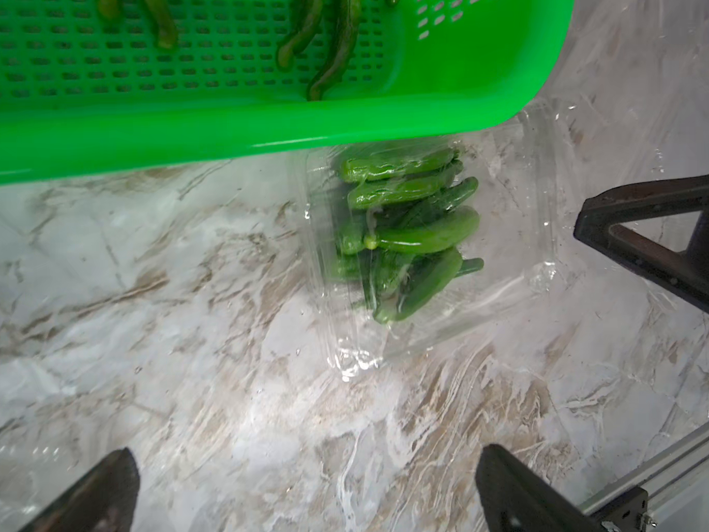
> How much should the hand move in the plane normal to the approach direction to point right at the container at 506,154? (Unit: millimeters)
168 right / 33 up
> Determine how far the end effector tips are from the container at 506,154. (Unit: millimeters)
297
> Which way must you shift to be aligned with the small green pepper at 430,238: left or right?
right
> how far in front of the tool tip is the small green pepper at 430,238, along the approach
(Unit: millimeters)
148
